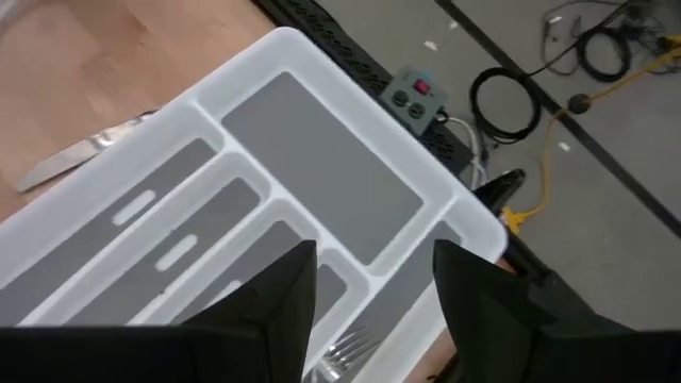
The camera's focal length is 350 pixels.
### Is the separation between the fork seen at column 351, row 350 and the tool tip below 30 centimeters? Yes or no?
yes

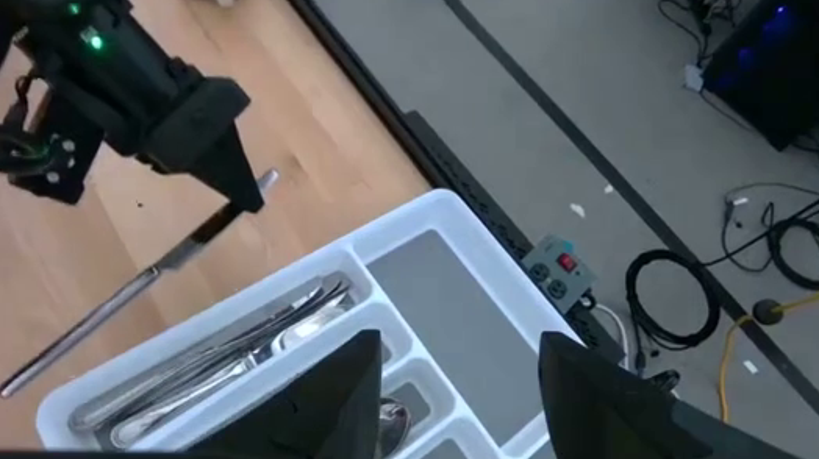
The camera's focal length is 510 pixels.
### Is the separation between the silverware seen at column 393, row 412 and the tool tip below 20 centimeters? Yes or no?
no

